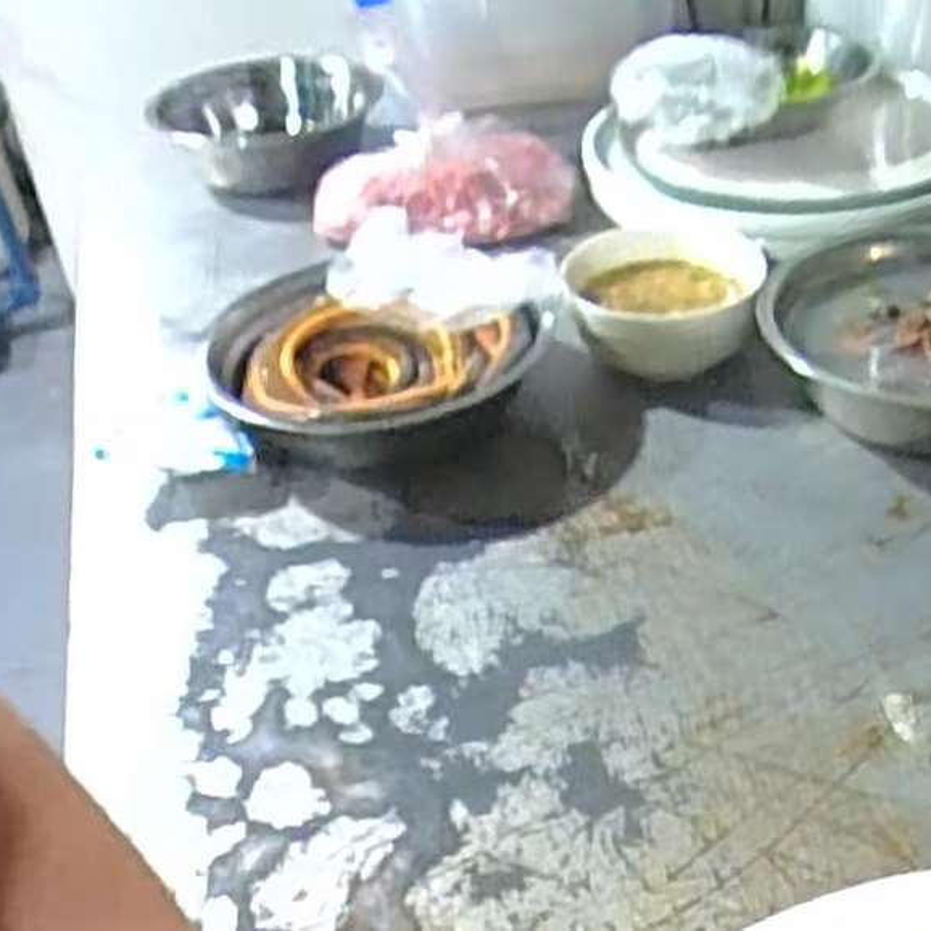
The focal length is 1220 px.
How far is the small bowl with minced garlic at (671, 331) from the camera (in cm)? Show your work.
Opposite edges: (559, 273), (768, 273)
Actual size ≈ 13.4 cm
Size in the image = 768 - 559 = 209 px
Depth = focal length * actual size / size in the image = 1220 * 13.4 / 209 = 78.2 cm
